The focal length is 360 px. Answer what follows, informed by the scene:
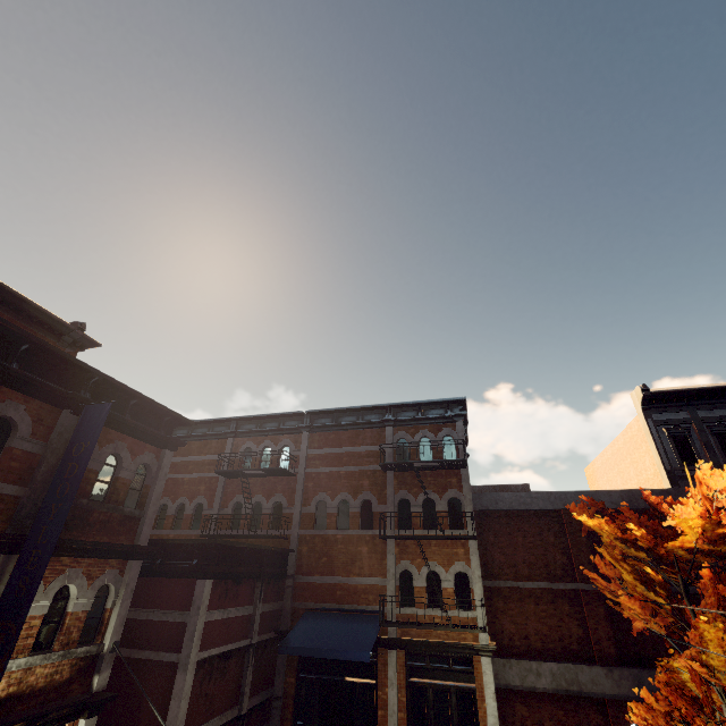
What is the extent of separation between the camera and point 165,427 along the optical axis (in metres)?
10.6

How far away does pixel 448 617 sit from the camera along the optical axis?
1168cm

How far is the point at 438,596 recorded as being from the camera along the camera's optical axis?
1155cm

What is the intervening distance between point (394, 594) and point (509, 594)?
4836 mm

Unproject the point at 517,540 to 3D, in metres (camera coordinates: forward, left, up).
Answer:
(14.92, -6.37, -7.30)

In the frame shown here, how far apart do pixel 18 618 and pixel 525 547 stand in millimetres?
15439

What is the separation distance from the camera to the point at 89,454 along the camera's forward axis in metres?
7.35

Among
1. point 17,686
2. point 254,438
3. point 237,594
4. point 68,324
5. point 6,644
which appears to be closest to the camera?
point 6,644

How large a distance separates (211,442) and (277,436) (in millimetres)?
3639

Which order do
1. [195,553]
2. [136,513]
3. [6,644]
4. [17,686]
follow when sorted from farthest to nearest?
[195,553]
[136,513]
[17,686]
[6,644]

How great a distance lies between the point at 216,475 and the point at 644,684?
17.8 m

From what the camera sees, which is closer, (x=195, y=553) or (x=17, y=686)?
(x=17, y=686)

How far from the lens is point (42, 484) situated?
7.30 m

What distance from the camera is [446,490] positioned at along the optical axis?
14273 mm

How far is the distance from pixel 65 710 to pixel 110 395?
6.39m

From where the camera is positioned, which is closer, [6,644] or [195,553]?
[6,644]

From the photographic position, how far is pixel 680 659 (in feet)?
20.4

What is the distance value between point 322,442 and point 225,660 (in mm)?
8187

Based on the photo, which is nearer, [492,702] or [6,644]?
[6,644]

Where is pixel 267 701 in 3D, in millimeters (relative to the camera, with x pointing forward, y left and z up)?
(12312, 3251, -11485)

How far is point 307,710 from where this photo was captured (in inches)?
480

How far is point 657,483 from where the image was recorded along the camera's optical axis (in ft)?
59.1

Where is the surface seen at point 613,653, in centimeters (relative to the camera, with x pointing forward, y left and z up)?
(1245, -858, -998)
